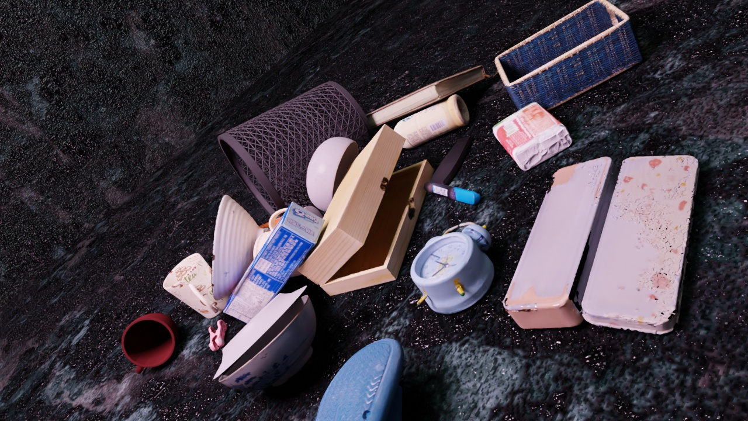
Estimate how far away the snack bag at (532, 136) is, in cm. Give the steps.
Endpoints: (507, 152), (560, 121)
Real size ≈ 8.6 cm
Apparent size = sqrt((560 - 507)^2 + (152 - 121)^2) = 61 px
Focal length ≈ 540 px
Distance from the camera = focal length * real size / apparent size = 540 * 8.6 / 61 = 76.1 cm
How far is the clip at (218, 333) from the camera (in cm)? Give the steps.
Endpoints: (217, 320), (218, 349)
Real size ≈ 4.7 cm
Apparent size = sqrt((218 - 217)^2 + (349 - 320)^2) = 29 px
Distance from the camera = focal length * real size / apparent size = 540 * 4.7 / 29 = 87.5 cm
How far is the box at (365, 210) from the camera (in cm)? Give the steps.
Endpoints: (404, 138), (329, 295)
Real size ≈ 26.4 cm
Apparent size = sqrt((404 - 329)^2 + (295 - 138)^2) = 174 px
Distance from the camera = focal length * real size / apparent size = 540 * 26.4 / 174 = 81.9 cm
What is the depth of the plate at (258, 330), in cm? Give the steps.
Endpoints: (213, 377), (306, 286)
Real size ≈ 17.9 cm
Apparent size = sqrt((306 - 213)^2 + (377 - 286)^2) = 130 px
Distance from the camera = focal length * real size / apparent size = 540 * 17.9 / 130 = 74.4 cm
